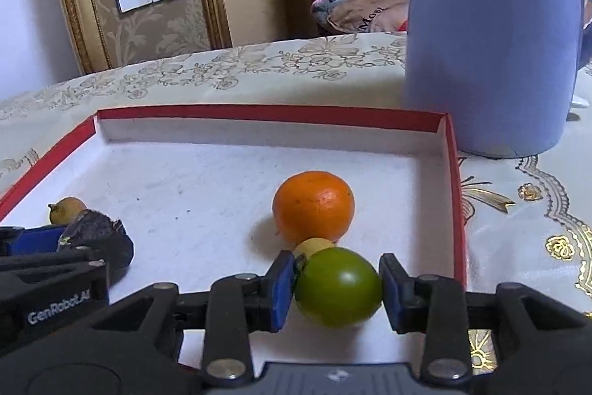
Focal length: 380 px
To grasp the green fruit at pixel [337, 290], the gripper must open about 3.0 cm.
From the viewpoint of this photo, the blue kettle at pixel [497, 41] is 23.2 cm away.
From the lens, the mandarin at pixel [315, 203] is about 18.8 cm away.
